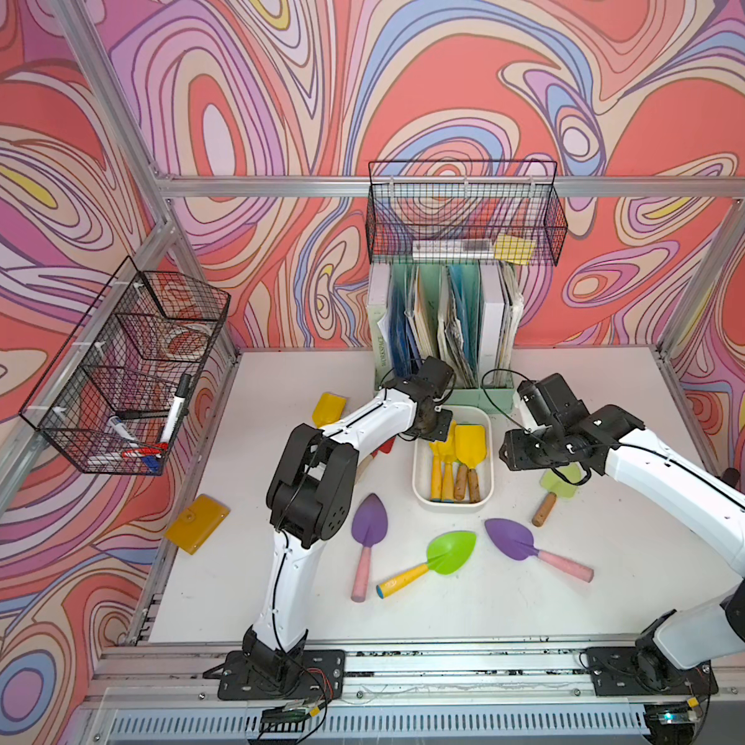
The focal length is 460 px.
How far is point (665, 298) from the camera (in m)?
1.155
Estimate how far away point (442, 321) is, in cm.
95.3
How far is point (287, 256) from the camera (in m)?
1.056
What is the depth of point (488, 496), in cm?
88.9
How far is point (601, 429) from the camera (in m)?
0.570
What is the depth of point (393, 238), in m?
1.025
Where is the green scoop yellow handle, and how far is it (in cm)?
(447, 554), 87.8 cm
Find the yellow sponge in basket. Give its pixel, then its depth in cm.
(510, 248), 92.7 cm
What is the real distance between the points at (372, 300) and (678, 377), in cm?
84.6
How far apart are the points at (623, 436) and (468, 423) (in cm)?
52.2
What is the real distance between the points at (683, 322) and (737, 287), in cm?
17.7
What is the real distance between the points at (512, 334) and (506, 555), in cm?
46.0
